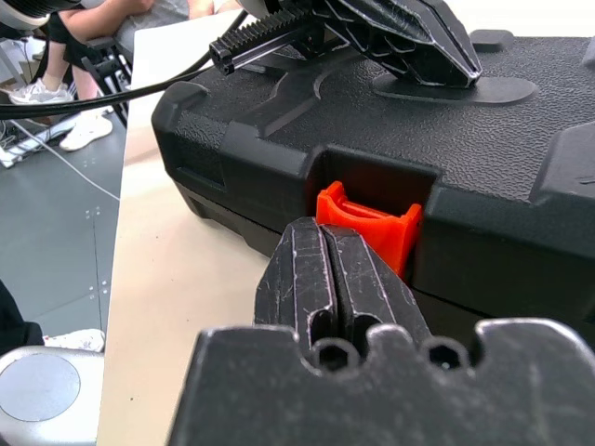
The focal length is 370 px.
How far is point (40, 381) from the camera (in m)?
0.284
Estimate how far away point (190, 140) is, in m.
0.147
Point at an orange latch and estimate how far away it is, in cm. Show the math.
Position in the image: (367, 224)
Opposite edges: (316, 207), (415, 243)
Span in pixels = √((415 − 316)² + (243 − 207)²) = 105 px
Physical span ≈ 2.8 cm
Depth = focal length × physical span / span in pixels = 370 × 2.8 / 105 = 9.9 cm
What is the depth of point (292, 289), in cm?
6.5
